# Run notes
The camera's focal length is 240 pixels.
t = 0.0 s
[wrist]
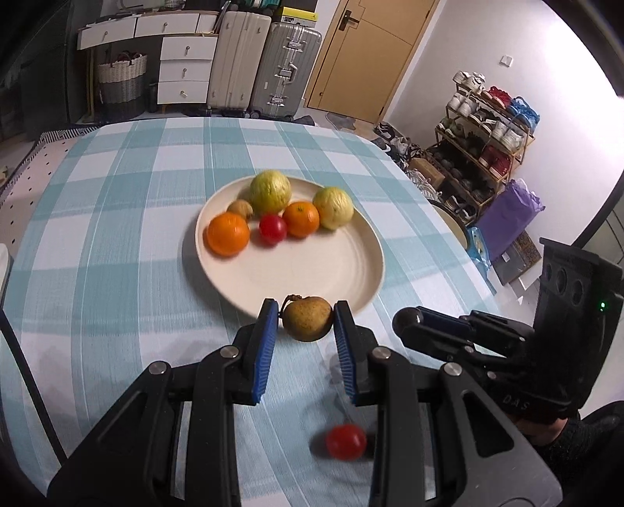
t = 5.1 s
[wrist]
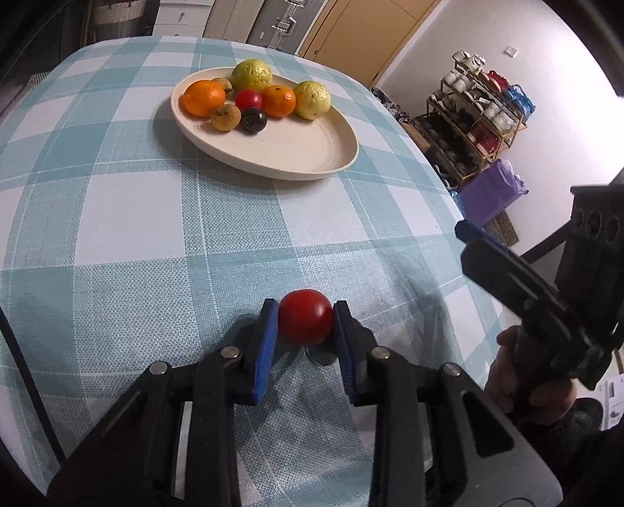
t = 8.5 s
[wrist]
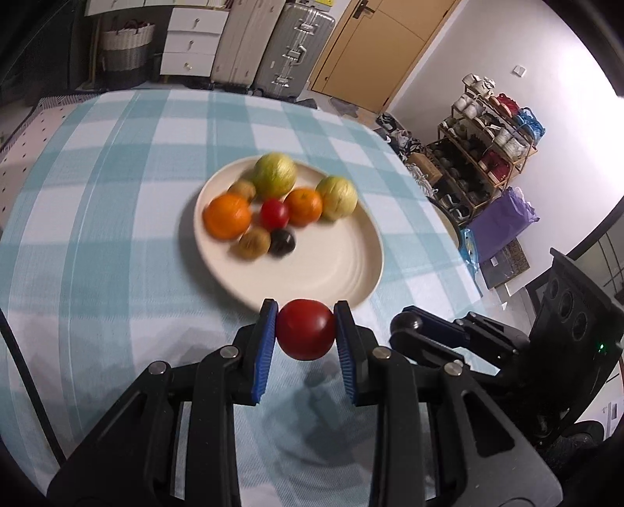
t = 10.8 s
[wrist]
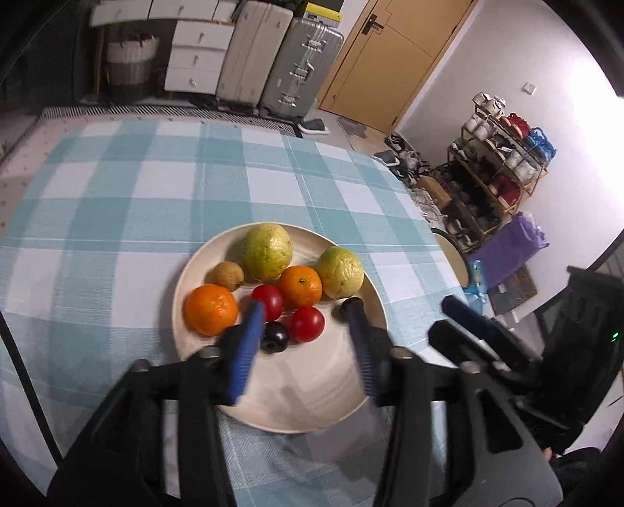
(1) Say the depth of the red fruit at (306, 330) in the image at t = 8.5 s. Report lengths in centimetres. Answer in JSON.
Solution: {"value_cm": 11.0}
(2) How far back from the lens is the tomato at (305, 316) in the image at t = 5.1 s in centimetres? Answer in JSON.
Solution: {"value_cm": 11.9}
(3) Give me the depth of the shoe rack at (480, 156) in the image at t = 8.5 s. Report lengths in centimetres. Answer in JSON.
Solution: {"value_cm": 137.2}
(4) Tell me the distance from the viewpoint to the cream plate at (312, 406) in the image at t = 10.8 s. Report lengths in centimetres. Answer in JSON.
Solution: {"value_cm": 18.8}
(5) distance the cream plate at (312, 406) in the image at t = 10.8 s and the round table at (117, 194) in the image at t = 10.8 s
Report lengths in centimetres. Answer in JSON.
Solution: {"value_cm": 33.4}
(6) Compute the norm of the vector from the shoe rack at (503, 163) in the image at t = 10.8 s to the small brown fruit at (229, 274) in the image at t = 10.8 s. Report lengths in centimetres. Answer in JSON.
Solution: {"value_cm": 179.9}
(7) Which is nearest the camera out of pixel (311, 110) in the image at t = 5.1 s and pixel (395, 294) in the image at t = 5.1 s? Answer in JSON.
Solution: {"value": "pixel (395, 294) in the image at t = 5.1 s"}
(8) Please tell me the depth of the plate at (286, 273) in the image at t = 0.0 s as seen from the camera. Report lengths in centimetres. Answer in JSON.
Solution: {"value_cm": 25.9}
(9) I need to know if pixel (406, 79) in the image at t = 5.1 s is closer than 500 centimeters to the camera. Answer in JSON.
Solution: {"value": true}
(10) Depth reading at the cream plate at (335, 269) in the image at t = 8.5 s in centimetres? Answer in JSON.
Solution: {"value_cm": 27.3}
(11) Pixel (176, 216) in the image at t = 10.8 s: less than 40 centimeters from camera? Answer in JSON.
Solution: {"value": true}
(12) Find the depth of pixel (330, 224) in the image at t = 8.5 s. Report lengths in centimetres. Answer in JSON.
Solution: {"value_cm": 30.7}
